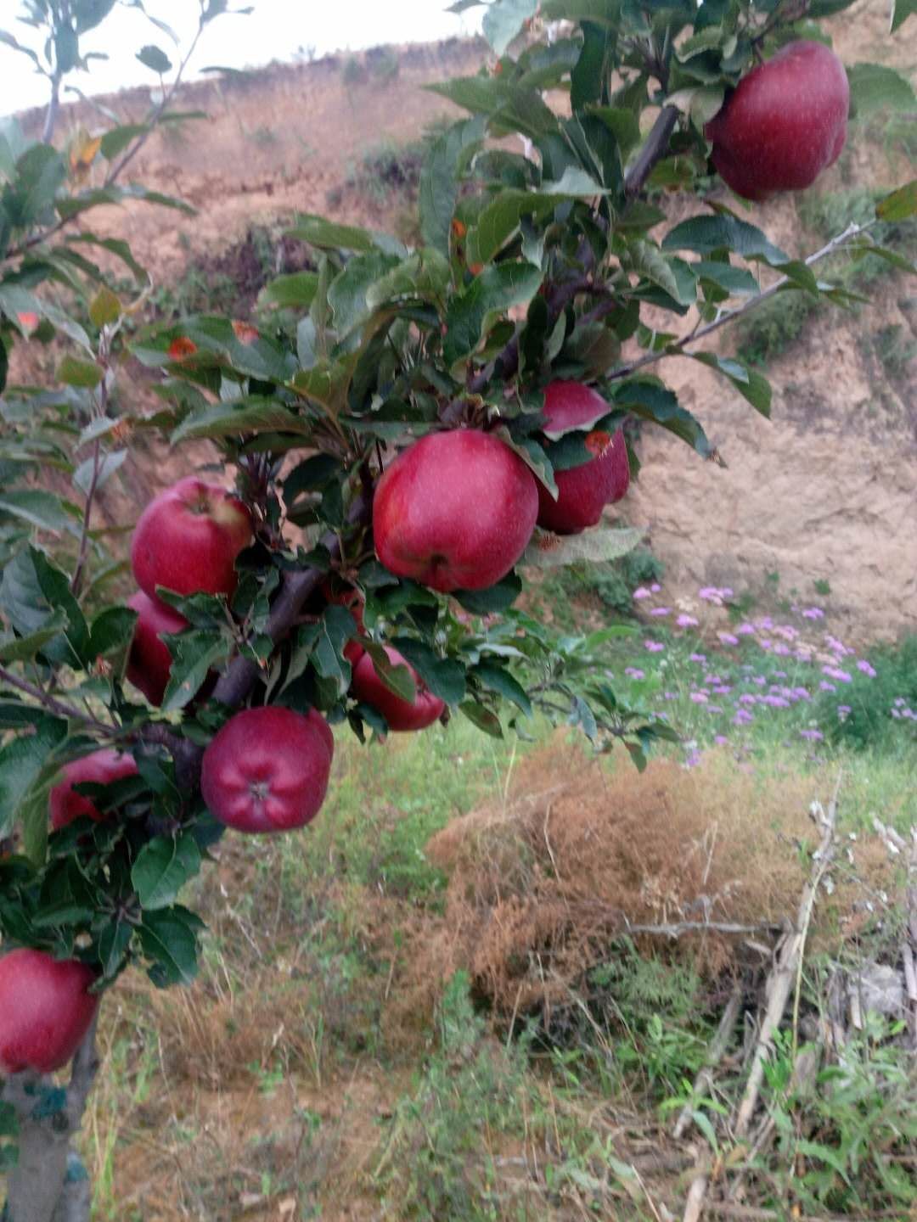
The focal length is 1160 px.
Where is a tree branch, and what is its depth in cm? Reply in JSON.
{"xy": [738, 310], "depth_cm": 62.8}
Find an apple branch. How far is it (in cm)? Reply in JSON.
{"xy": [242, 665], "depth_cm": 62.8}
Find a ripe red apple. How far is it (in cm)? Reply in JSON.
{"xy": [455, 511], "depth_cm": 50.6}
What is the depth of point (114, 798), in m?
0.651
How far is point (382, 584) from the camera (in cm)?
57.1
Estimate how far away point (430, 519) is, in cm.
50.9
